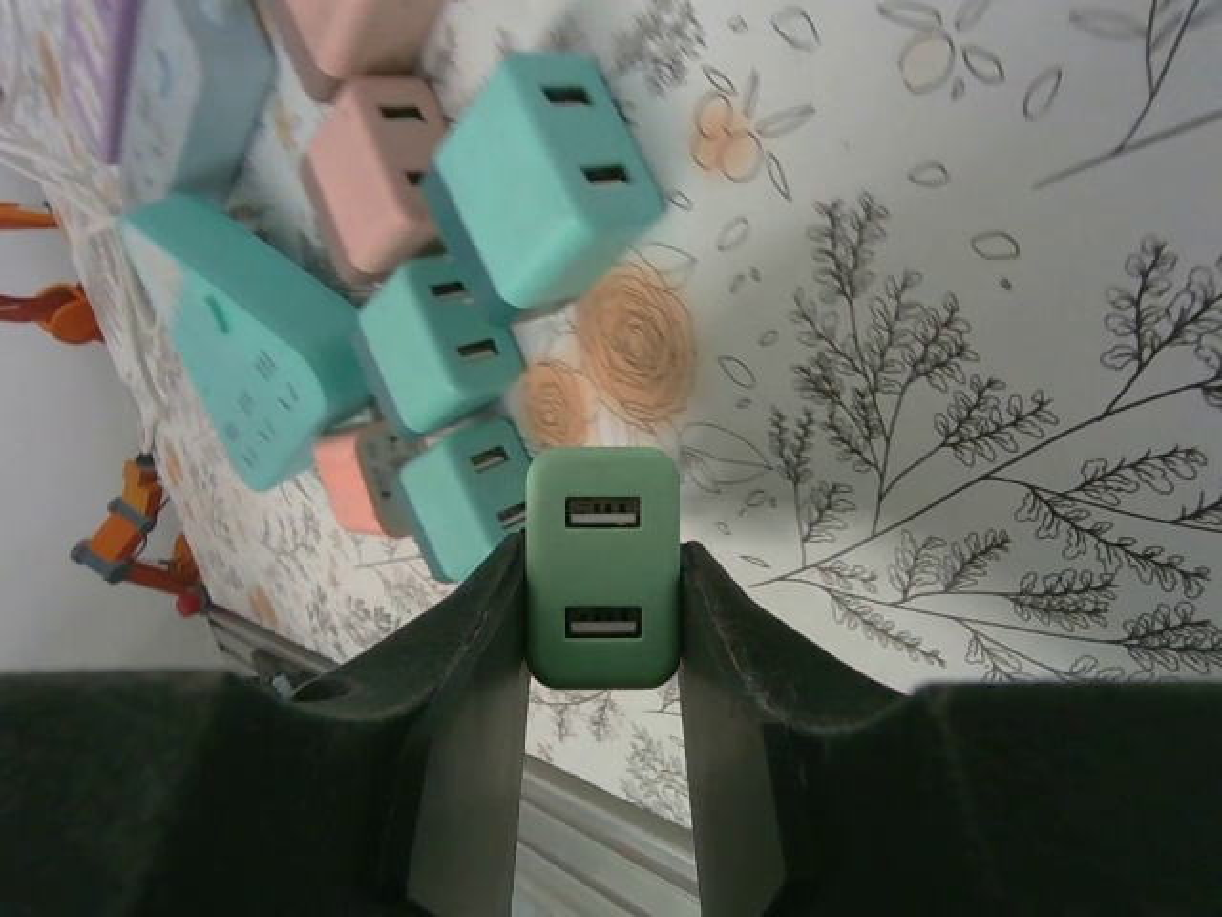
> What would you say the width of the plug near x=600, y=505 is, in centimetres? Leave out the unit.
2.5
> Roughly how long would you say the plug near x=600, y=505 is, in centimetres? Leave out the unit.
4.0
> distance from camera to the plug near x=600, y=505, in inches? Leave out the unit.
4.9
